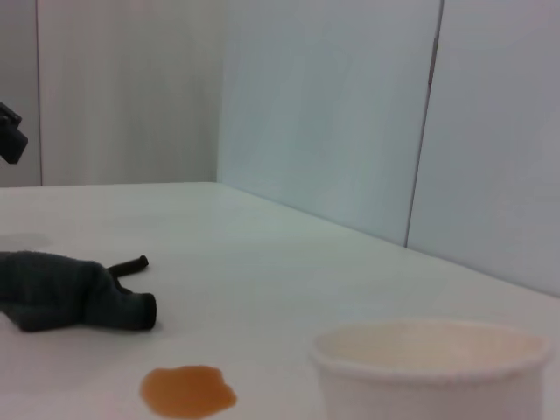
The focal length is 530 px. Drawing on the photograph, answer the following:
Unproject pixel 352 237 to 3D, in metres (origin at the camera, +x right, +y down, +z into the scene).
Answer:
(0.077, 0.030, 0.615)

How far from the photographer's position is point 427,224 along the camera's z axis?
566 millimetres

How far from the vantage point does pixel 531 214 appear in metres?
0.480

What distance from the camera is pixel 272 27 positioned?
2.389 feet

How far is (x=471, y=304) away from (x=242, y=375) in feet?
0.764

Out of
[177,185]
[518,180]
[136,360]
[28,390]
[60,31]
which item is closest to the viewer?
[28,390]

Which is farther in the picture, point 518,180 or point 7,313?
point 518,180

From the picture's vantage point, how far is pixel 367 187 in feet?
2.043

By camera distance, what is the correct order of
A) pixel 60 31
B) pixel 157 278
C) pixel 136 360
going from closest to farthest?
pixel 136 360, pixel 157 278, pixel 60 31

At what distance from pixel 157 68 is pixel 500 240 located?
0.992 metres

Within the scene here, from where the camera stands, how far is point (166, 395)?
269 millimetres

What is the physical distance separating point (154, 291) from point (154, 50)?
39.42 inches

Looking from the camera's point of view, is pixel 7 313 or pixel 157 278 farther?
pixel 157 278

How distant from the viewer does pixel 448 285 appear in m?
0.484

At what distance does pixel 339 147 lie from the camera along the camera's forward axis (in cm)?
65.2

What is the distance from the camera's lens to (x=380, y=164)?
0.605m

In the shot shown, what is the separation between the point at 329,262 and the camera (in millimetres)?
518

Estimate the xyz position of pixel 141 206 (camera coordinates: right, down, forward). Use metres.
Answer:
(-0.180, -0.006, 0.659)

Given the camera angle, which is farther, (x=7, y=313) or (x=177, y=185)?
(x=177, y=185)

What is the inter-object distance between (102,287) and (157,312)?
0.052m

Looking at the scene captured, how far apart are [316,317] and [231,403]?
0.128 metres

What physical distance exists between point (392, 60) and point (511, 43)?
133 mm

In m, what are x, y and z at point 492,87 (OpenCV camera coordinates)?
(0.191, -0.115, 0.495)
